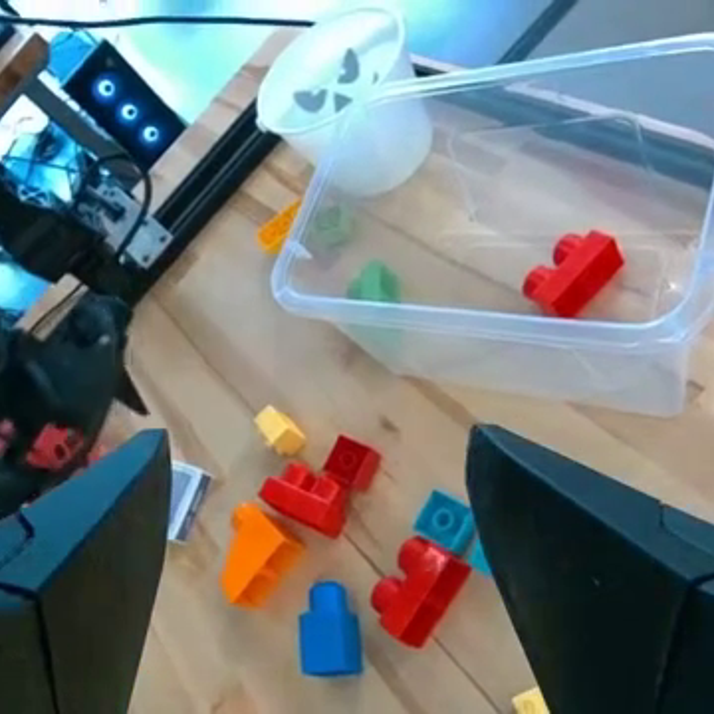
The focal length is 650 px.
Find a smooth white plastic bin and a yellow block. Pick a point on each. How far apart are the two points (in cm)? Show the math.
Smooth white plastic bin: at (594, 139), depth ≈ 52.4 cm
Yellow block: at (284, 437), depth ≈ 53.3 cm
Difference across the image ≈ 35.0 cm
Depth difference = 53.3 − 52.4 = 0.9 cm
Distance = √(difference across the image² + depth difference²) = √(35.0² + 0.9²) = 35.0 cm
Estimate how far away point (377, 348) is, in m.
0.483
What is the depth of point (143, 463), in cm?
9.0
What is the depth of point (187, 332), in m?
0.696
